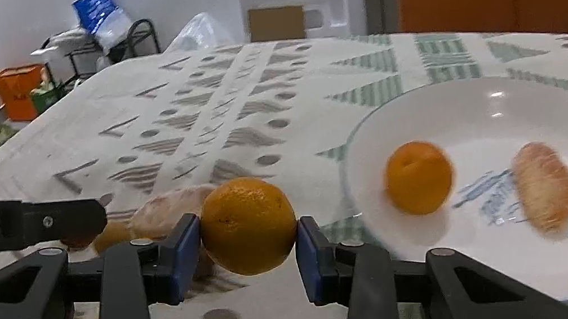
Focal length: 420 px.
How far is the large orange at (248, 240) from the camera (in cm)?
13.4
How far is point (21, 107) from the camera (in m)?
2.345
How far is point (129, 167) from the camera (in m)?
0.336
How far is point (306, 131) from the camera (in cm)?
34.1
